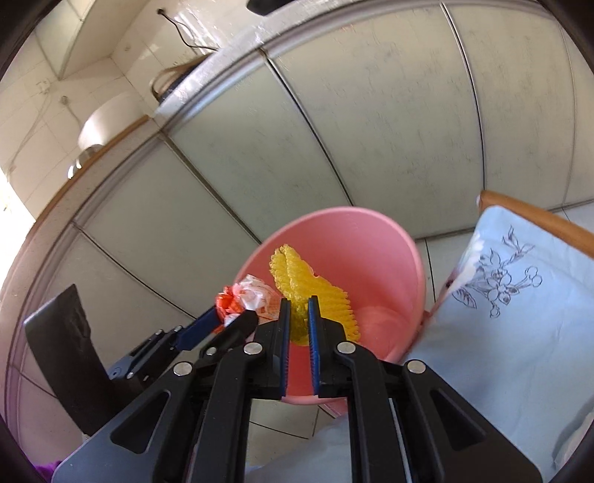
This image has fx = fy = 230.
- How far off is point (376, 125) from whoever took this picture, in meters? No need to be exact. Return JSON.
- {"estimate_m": 0.44}
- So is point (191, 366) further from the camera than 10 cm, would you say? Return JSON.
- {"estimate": false}
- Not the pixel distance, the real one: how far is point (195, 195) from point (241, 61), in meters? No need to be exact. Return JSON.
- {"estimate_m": 0.40}
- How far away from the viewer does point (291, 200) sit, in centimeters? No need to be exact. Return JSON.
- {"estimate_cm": 66}
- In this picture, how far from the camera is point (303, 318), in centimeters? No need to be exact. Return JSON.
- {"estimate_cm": 12}
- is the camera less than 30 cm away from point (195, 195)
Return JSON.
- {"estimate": false}
